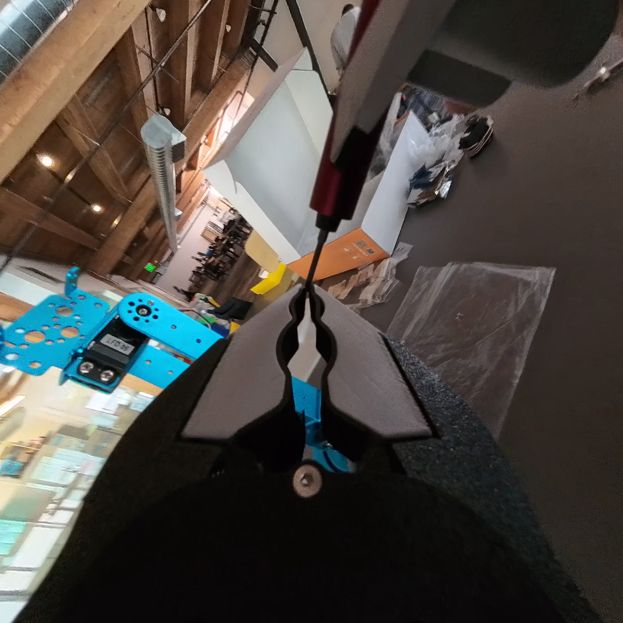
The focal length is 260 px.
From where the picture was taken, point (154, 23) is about 371.7 centimeters away.
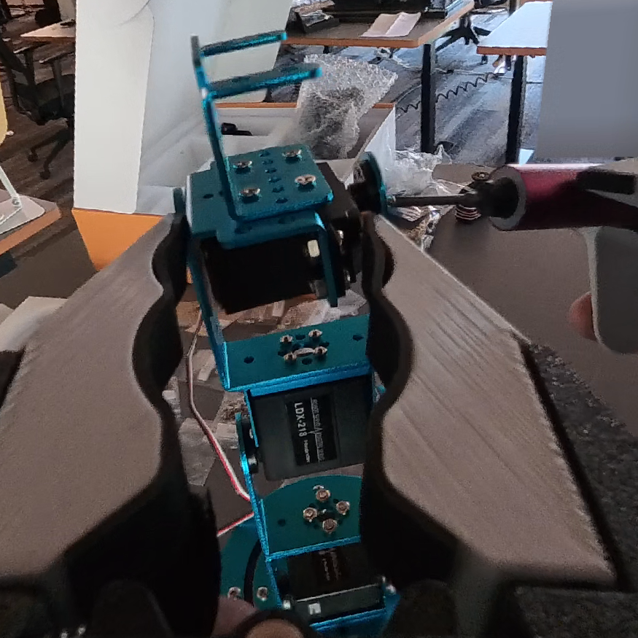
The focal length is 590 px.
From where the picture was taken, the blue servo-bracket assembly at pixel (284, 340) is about 20.0 centimeters away.
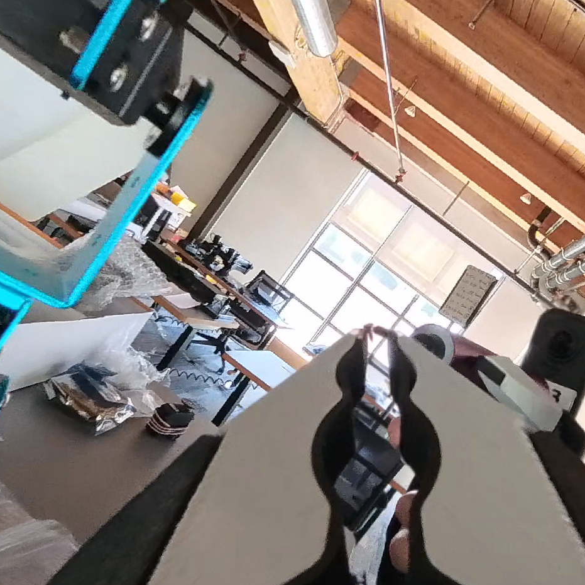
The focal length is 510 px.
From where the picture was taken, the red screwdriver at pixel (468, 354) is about 18.0 centimeters away.
